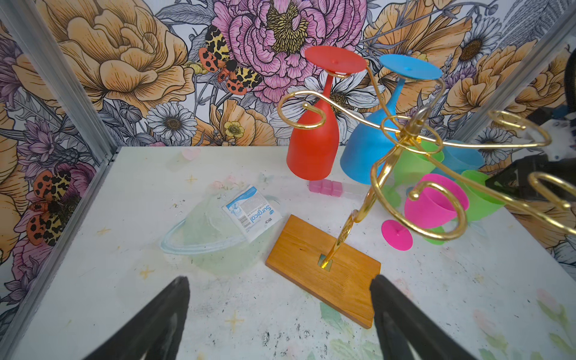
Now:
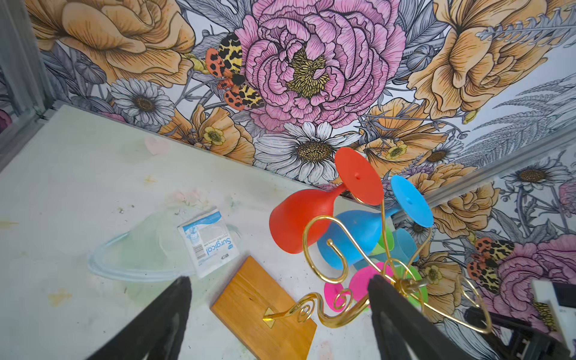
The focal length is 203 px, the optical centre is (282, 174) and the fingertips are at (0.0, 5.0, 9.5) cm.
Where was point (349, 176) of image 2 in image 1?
[326, 63]
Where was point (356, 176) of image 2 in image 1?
[334, 62]
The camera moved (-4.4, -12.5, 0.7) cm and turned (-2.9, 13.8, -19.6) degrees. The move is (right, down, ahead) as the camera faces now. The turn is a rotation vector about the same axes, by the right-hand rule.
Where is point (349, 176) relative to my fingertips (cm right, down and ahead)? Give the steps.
Same point in image 1: (326, 63)
Lens distortion: small
With the camera's turn undone = (326, 63) rotated by (2.9, -13.8, 19.6) degrees = (313, 68)
Shift in y = 68 - 176 = -108 px
Pixels from centre = 68 - 174 = -106 px
Depth = (focal length × move down - pixels from centre × move ahead) / shift = (203 × (-12.5) - (-106) × 0.7) / (-108) = (-2537.5 - (-74.2)) / (-108) = -2463.3 / (-108) = 22.8 cm
Right of the camera = (x - centre x) × depth / focal length = (349 - 282) × 22.8 / 203 = 7.5 cm
Down from the camera = (y - centre y) × depth / focal length = (176 - 174) × 22.8 / 203 = 0.2 cm
From the fingertips = (right, down, depth) - fingertips = (7.5, 0.2, 22.8) - (0.0, 5.0, 9.5) = (7.5, -4.8, 13.3) cm
Between the fingers? no
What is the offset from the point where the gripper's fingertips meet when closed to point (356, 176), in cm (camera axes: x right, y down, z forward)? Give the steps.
Same point in image 1: (334, 62)
Lens distortion: small
With the camera's turn undone = (334, 62) rotated by (2.9, -13.8, 19.6) degrees = (321, 70)
Shift in y = 70 - 176 = -106 px
Pixels from centre = 70 - 174 = -104 px
Depth = (focal length × move down - pixels from centre × move ahead) / shift = (203 × (-12.5) - (-104) × 0.7) / (-106) = (-2537.5 - (-72.8)) / (-106) = -2464.7 / (-106) = 23.3 cm
Right of the camera = (x - centre x) × depth / focal length = (356 - 282) × 23.3 / 203 = 8.5 cm
Down from the camera = (y - centre y) × depth / focal length = (176 - 174) × 23.3 / 203 = 0.2 cm
From the fingertips = (right, down, depth) - fingertips = (8.5, 0.2, 23.3) - (0.0, 5.0, 9.5) = (8.5, -4.8, 13.8) cm
Between the fingers? no
